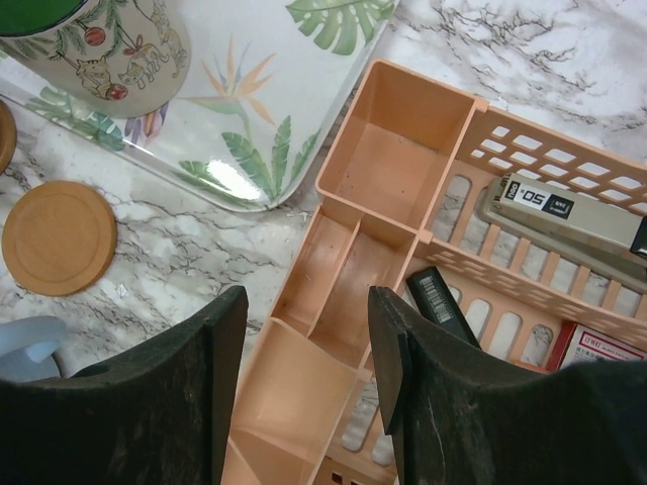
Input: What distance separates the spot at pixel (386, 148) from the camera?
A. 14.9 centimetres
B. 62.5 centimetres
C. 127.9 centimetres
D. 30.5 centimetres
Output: D
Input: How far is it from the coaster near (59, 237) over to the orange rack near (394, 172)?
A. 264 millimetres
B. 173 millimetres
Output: A
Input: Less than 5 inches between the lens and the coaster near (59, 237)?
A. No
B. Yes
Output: A
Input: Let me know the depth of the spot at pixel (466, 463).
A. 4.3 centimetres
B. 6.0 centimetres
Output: B
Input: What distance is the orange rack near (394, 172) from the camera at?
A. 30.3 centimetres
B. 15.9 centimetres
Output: A
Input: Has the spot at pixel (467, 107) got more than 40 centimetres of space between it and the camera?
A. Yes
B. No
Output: B
